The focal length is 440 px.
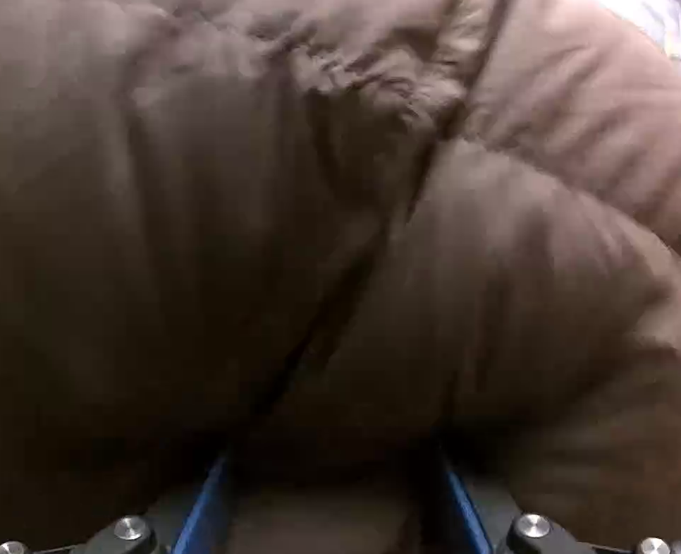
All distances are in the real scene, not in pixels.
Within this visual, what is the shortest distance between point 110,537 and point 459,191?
0.326ft

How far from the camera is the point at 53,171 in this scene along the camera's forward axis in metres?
0.066

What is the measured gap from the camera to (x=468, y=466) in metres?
0.097

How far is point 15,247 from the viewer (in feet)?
0.214

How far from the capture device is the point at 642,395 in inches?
3.25

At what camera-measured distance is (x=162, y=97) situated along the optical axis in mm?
75

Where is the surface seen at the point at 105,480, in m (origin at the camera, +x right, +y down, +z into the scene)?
(-0.058, 0.048, 0.087)

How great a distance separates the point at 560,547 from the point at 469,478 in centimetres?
3.2

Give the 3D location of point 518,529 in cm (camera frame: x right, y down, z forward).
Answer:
(3.5, 4.8, 6.9)

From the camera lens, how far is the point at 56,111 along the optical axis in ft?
0.217

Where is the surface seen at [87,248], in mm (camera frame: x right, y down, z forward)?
(-46, -7, 70)

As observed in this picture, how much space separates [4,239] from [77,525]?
0.071 metres

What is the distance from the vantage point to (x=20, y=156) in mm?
63

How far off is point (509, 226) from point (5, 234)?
10.0 centimetres

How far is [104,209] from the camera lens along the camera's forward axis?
0.070 m

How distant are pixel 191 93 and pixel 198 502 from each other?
84 mm

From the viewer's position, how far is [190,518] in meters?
0.075
